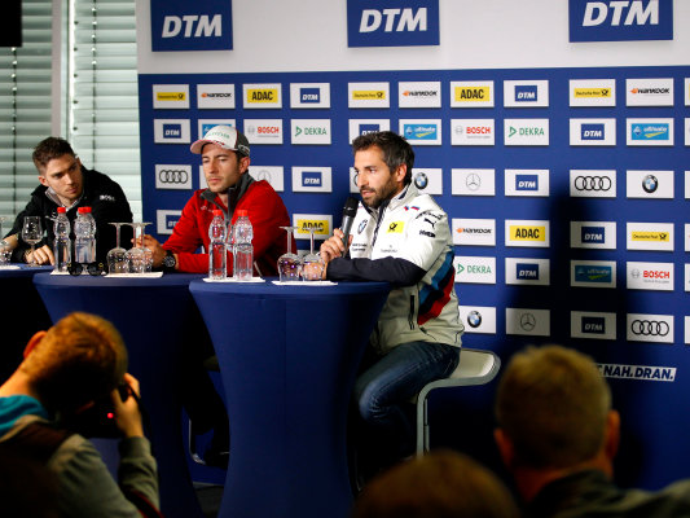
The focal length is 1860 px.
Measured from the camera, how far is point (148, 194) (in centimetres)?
1068

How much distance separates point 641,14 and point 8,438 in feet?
20.6

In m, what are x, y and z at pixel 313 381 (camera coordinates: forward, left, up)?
(6.76, 0.11, -0.44)

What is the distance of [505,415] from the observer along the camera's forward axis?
123 inches

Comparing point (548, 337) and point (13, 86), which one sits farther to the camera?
point (13, 86)

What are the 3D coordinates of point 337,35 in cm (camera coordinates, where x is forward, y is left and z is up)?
(1017, 4, 122)

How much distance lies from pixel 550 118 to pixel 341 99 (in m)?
1.27

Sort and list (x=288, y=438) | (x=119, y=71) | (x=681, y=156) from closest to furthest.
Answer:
(x=288, y=438), (x=681, y=156), (x=119, y=71)

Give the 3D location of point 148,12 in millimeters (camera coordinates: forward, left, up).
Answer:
(10751, 1136, 1424)

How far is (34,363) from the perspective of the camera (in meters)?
3.86

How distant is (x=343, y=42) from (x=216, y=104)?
2.87 feet

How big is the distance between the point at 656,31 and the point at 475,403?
218 cm

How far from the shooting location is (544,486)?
3.02 meters

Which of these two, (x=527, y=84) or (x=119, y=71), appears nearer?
(x=527, y=84)

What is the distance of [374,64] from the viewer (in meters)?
10.0

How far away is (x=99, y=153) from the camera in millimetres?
12029

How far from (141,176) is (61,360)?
22.7ft

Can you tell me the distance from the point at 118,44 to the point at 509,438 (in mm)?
9273

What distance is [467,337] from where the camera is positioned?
9.86m

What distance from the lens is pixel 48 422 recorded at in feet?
12.4

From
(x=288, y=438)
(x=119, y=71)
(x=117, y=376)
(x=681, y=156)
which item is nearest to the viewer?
(x=117, y=376)

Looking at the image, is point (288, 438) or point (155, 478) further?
point (288, 438)

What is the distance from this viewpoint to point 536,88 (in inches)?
376
